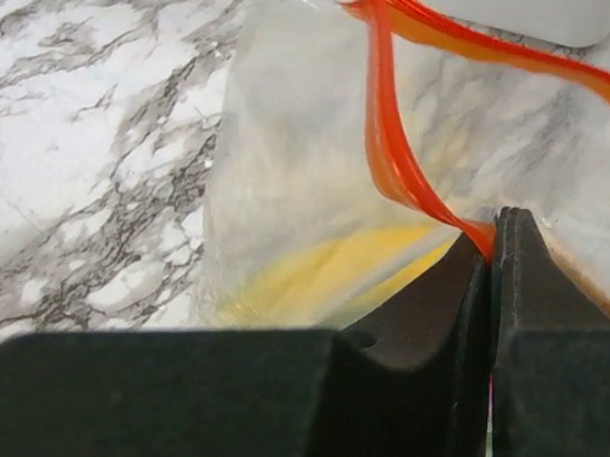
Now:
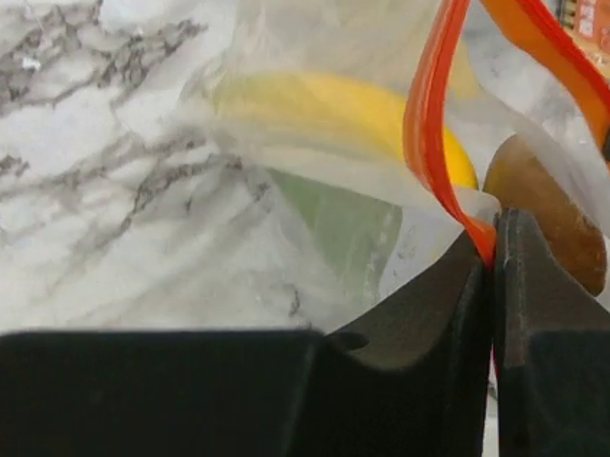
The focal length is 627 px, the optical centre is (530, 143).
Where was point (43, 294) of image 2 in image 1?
hidden
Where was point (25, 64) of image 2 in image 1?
[206, 164]
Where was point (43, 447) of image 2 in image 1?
on the gripper
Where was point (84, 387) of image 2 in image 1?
on the gripper
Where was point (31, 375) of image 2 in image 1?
on the gripper
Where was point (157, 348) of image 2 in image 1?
on the gripper
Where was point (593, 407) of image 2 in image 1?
on the gripper
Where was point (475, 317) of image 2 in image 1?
on the gripper
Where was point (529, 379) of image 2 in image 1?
on the gripper
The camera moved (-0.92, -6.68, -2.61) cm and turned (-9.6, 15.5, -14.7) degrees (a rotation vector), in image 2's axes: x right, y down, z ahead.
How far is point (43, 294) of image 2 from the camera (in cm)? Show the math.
Same point in image 1: hidden, so can't triangulate
Depth ≈ 31.7 cm
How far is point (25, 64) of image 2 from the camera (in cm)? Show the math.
Same point in image 1: (206, 164)
Lens distortion: too large to triangulate
Depth ≈ 33.9 cm
